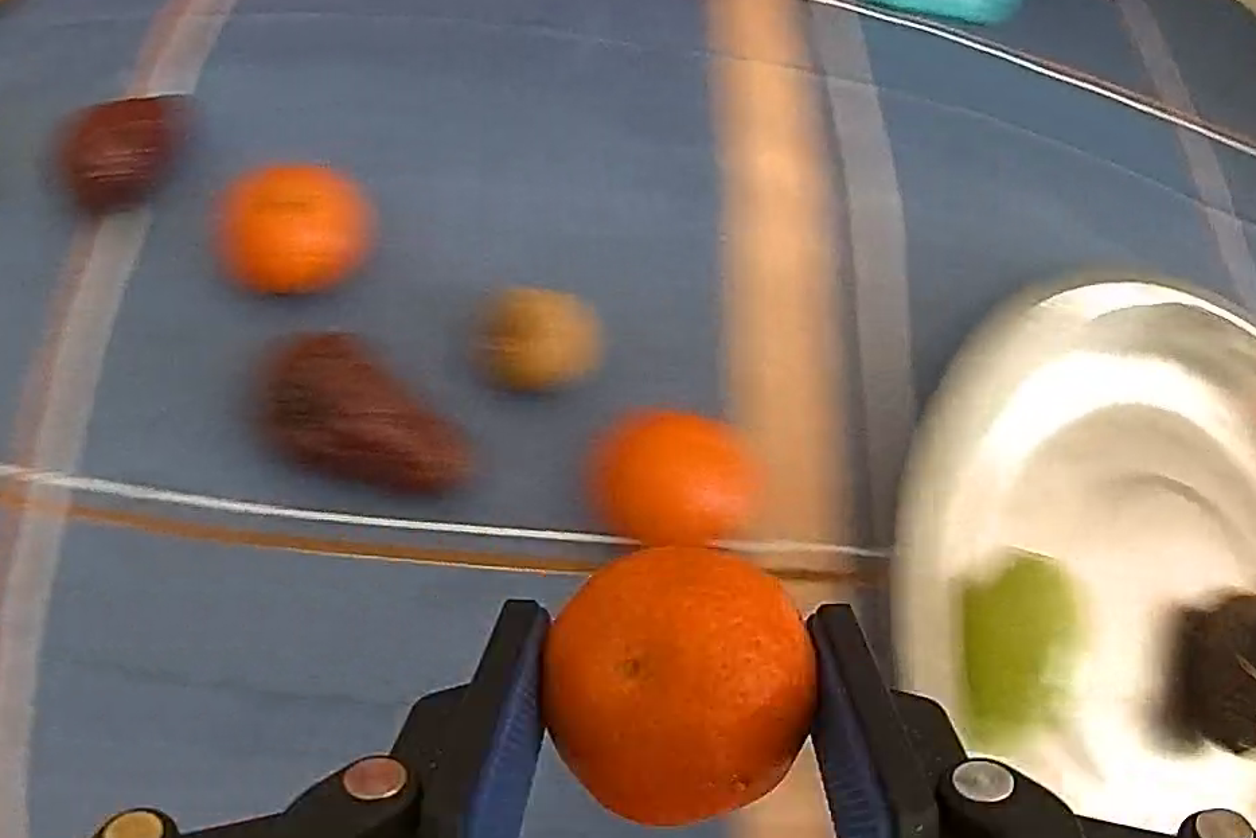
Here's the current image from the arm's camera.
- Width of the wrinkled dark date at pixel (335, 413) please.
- 28 millimeters
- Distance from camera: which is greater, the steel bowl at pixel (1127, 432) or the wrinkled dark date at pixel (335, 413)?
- The steel bowl
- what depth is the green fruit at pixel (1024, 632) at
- 187 millimeters
